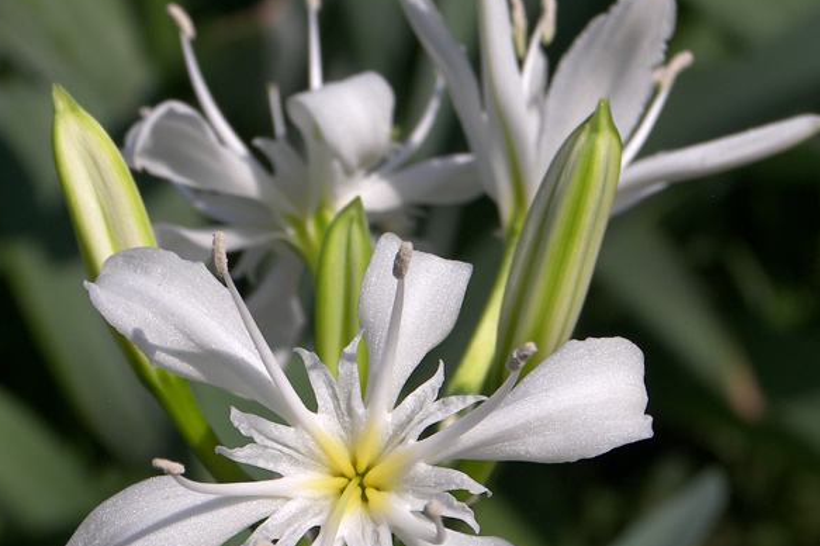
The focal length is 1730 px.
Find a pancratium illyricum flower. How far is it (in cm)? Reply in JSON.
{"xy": [356, 487], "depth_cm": 22.2}
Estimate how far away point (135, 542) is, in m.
0.21
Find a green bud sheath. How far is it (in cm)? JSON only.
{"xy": [113, 232], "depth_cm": 22.3}
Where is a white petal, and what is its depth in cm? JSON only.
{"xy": [504, 66], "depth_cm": 24.4}
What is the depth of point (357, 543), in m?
0.21
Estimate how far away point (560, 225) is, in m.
0.22
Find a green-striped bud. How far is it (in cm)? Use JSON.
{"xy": [561, 238], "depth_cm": 21.8}
